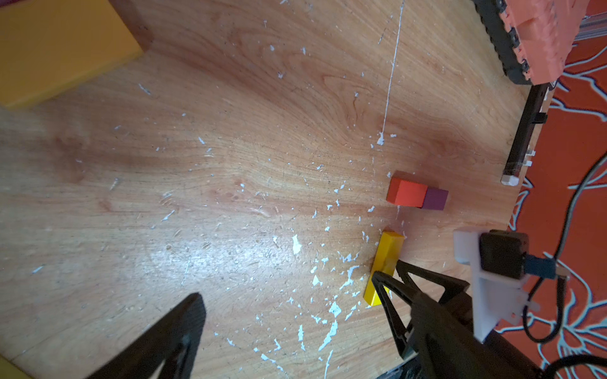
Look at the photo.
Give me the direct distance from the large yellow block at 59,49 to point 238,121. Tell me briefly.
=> It comes to 8.6 centimetres.
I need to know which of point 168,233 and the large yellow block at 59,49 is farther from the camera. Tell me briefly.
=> Point 168,233 sits farther back.
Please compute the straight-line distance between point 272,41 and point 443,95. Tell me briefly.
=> About 23.9 centimetres.
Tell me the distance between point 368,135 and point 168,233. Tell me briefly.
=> 19.4 centimetres
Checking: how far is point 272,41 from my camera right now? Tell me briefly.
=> Close to 15.4 centimetres.
